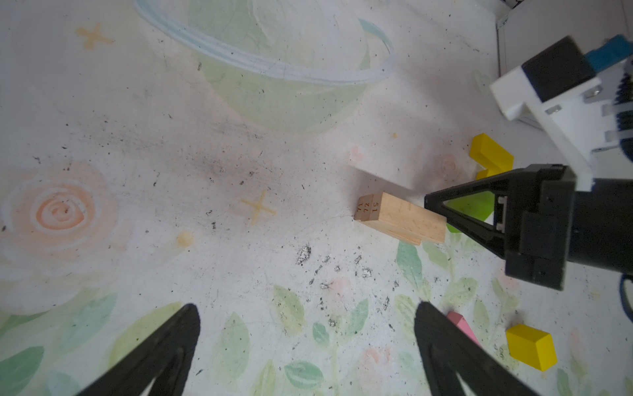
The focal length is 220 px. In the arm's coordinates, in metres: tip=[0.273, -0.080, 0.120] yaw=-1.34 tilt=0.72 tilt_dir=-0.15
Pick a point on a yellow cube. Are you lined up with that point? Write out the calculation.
Yellow cube: pixel (530, 343)
Going straight down, the gripper lands at: (267, 277)
Error right in the image ≈ 0.297 m
Error up in the image ≈ -0.078 m
Image right, in the arm's axes = (cos(yaw), sin(yaw)) = (cos(-1.34), sin(-1.34)) = (0.229, -0.973)
Image up, in the arm's axes = (-sin(yaw), cos(yaw)) = (0.973, 0.229)
Move = error right × image right + error up × image up = 0.297 × (0.229, -0.973) + (-0.078) × (0.973, 0.229) = (-0.008, -0.307) m
Goal = tip + move = (0.273, -0.080) + (-0.008, -0.307) = (0.265, -0.387) m
Distance to move = √((-0.008)² + (-0.307)²) = 0.307 m
Lined up (within 0.02 m)? 0.307 ≥ 0.02, so no
